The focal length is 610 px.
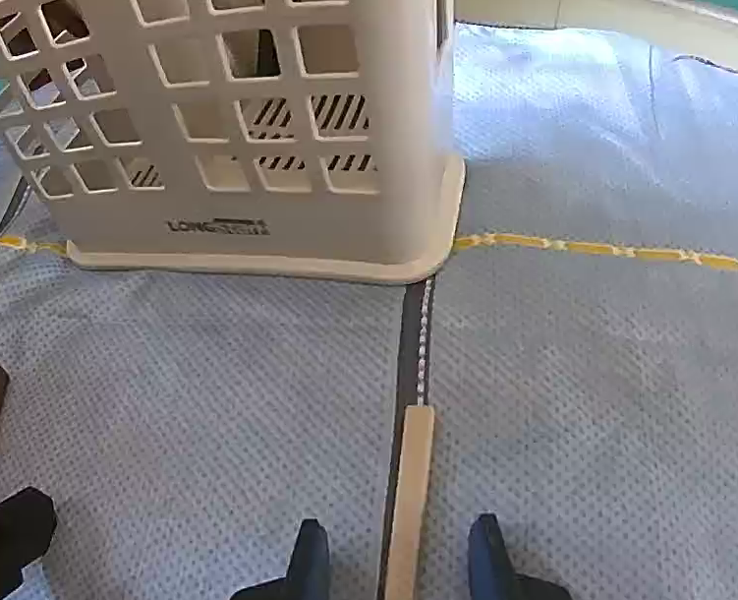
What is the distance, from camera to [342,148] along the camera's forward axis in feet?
0.457

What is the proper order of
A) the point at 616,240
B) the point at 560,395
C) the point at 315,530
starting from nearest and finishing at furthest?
the point at 315,530 → the point at 560,395 → the point at 616,240

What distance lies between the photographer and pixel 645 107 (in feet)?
0.677

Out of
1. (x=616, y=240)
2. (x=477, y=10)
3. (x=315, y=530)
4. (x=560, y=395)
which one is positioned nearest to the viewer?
(x=315, y=530)

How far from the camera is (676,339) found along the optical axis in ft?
0.476

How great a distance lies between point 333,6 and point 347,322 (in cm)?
8.3

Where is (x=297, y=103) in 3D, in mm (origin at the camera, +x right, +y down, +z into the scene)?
(-16, -44, 130)

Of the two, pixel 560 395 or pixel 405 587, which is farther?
pixel 560 395

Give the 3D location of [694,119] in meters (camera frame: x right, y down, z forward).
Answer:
(0.122, -0.073, 0.201)

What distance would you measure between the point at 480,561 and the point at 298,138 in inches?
3.95

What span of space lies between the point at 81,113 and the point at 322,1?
0.075 metres

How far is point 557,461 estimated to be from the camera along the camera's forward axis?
0.129 metres

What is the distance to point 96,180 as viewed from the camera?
166 millimetres

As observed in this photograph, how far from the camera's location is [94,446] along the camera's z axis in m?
0.148

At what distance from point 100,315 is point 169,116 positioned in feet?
0.228

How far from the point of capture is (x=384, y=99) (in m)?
0.127

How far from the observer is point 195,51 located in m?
0.125

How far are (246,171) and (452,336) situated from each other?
68 millimetres

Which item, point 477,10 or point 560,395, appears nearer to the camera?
point 560,395

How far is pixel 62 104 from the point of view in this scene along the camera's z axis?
14.1cm

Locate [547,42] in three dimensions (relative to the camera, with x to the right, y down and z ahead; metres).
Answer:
(0.075, -0.114, 0.240)

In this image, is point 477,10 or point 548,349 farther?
point 477,10

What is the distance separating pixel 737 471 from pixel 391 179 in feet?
0.358
